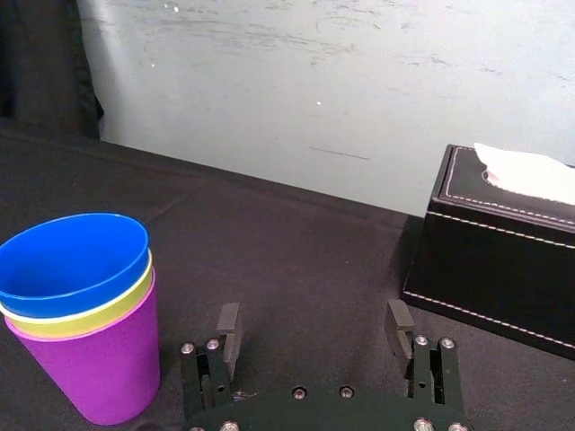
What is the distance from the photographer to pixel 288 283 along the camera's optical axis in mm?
297

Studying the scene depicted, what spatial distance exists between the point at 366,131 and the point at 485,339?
0.463m

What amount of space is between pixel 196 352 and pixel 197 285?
0.141 metres

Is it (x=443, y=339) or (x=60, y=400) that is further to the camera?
(x=60, y=400)

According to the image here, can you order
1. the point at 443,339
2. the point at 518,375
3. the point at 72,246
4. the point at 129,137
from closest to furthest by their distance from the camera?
1. the point at 443,339
2. the point at 72,246
3. the point at 518,375
4. the point at 129,137

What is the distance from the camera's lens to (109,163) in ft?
1.605

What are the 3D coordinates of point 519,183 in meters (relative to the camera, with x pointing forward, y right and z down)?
(0.248, 0.162, -0.027)

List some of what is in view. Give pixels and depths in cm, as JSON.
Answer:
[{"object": "white tissue", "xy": [530, 171], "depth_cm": 25.1}]

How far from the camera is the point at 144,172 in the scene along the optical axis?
1.538 ft

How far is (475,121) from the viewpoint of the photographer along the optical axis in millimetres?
558

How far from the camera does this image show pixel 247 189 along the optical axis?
17.19 inches

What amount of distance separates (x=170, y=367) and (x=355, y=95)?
0.543 meters

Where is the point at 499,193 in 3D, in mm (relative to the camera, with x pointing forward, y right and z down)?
(243, 145, -19)

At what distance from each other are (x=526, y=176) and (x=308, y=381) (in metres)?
0.207

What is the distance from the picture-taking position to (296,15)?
0.606m

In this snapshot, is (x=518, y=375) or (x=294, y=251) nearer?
(x=518, y=375)

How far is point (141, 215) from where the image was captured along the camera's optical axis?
1.241ft

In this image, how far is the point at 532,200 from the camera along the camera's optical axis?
236 millimetres
